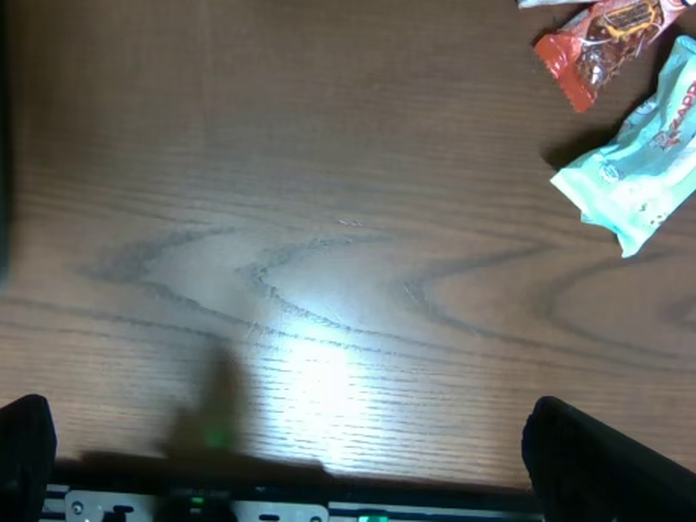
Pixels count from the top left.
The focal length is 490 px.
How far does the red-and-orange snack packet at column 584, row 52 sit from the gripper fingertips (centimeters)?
31.0
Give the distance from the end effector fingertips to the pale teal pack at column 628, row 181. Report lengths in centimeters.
29.3
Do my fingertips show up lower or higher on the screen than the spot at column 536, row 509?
higher
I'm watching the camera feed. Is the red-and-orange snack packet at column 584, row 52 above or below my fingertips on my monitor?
above
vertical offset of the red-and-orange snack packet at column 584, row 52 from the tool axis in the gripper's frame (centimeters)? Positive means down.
-5.0
